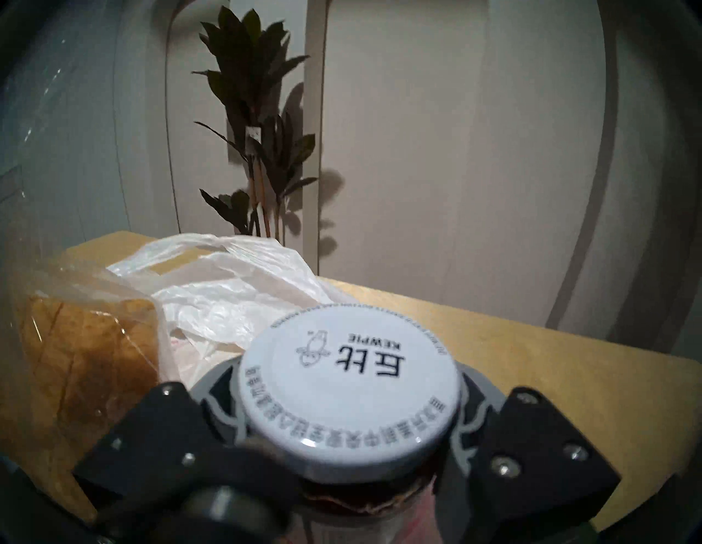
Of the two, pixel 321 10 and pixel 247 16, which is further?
pixel 321 10

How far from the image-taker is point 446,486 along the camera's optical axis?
0.059 metres

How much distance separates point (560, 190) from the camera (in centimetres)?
95.6

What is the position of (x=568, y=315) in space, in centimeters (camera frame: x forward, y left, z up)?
(127.0, -117.9, -23.6)

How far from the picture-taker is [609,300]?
45.61 inches

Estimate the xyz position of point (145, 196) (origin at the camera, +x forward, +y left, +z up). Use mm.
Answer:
(1901, 1581, 584)

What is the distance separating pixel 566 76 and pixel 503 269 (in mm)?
837

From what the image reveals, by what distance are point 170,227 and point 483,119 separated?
2311mm

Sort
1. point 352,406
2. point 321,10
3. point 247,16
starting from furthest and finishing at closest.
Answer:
point 321,10 → point 247,16 → point 352,406

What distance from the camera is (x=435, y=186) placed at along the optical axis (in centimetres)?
131.2

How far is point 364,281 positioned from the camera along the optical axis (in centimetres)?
166.6

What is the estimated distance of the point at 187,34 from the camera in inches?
57.57

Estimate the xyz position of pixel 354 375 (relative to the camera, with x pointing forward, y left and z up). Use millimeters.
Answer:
(73, -2, -29)

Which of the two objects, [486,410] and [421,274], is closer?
[486,410]

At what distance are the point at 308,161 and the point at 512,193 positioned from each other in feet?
3.268

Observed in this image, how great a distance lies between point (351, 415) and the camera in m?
0.063

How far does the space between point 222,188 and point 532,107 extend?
6.022 feet

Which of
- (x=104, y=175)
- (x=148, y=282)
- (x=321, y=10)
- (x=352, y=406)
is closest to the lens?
(x=352, y=406)

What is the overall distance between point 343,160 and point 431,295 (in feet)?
2.998

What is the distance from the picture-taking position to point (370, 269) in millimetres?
1620

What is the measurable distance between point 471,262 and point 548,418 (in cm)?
125.6

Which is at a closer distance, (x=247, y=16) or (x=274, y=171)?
(x=247, y=16)

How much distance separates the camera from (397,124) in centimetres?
127.2
